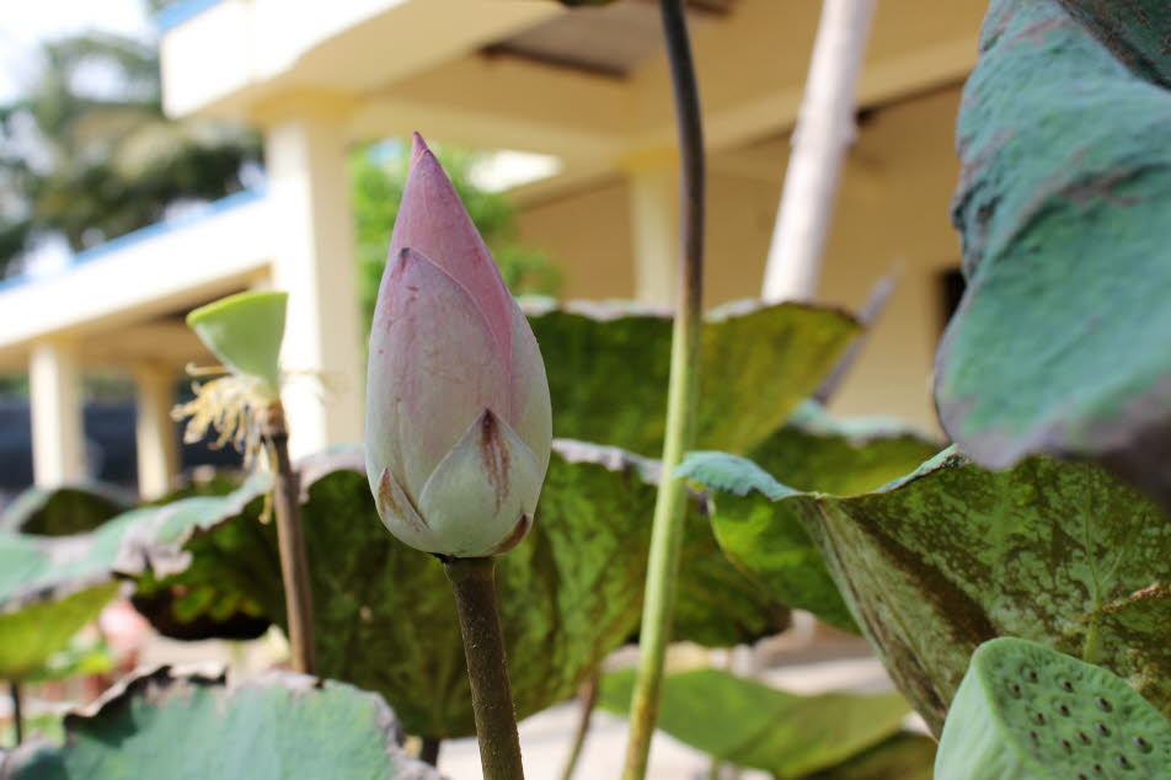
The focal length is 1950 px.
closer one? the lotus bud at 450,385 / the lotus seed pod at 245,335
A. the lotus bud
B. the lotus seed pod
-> A
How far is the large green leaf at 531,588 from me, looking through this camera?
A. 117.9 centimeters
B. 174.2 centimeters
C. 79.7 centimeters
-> C
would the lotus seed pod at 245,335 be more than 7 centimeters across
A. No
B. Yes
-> A
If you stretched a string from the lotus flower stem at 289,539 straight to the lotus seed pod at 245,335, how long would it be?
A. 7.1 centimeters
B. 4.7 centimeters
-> A
